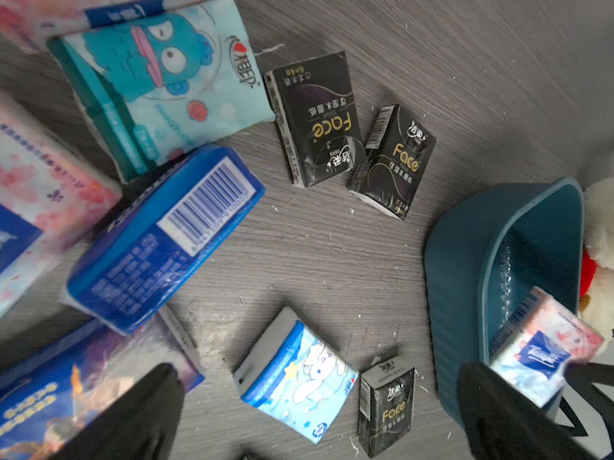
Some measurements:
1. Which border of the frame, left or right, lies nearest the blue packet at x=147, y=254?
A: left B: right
A
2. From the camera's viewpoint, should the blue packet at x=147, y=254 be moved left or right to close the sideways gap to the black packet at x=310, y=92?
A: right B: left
A
